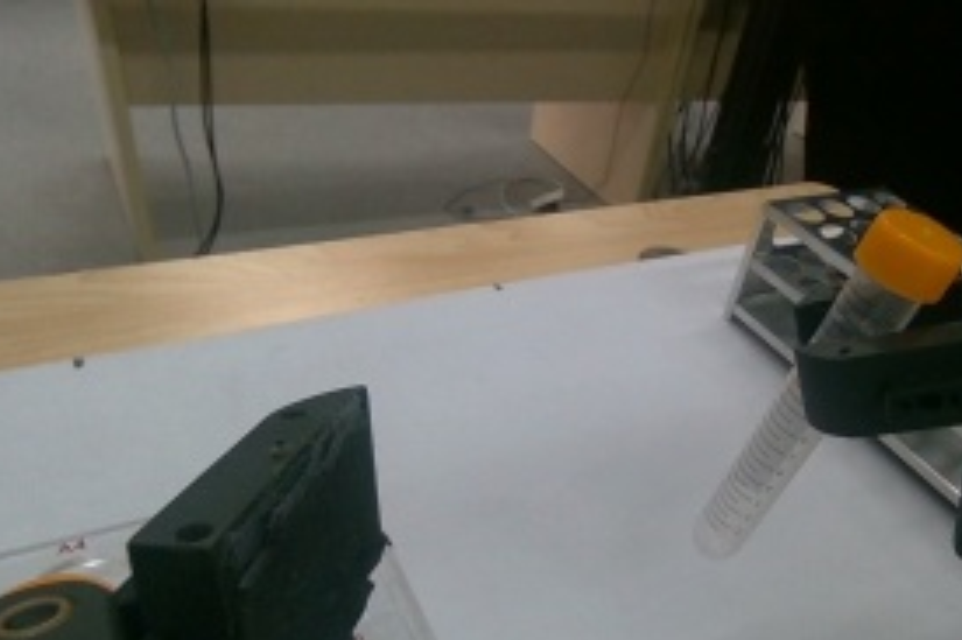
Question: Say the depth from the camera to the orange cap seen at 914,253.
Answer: Estimated at 15.5 cm.

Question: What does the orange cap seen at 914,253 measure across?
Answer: 2.0 cm or so.

